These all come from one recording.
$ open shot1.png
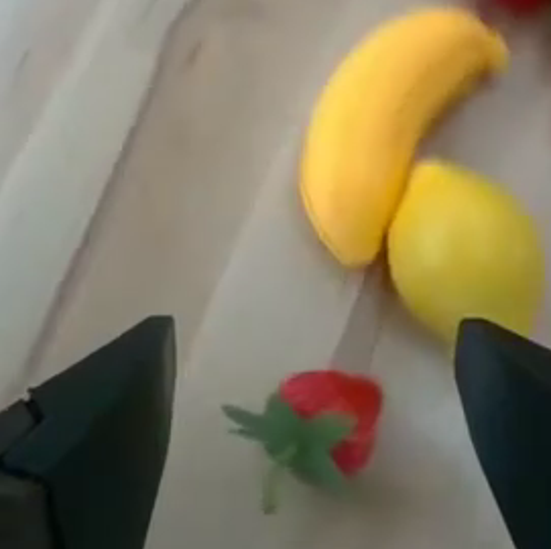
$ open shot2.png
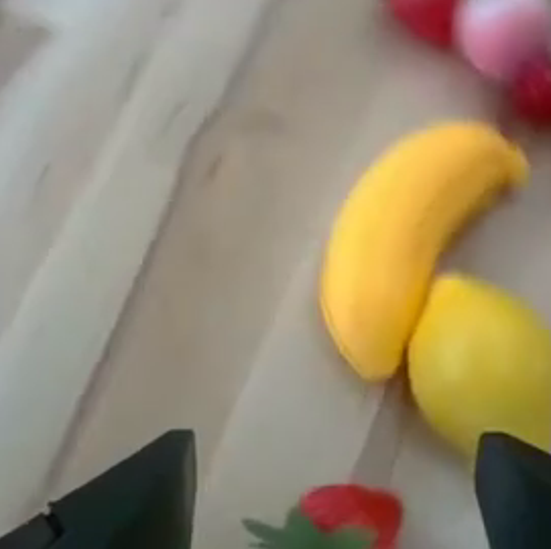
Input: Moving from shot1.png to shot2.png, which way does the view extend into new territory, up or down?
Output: Up.
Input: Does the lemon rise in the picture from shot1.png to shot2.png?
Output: No.
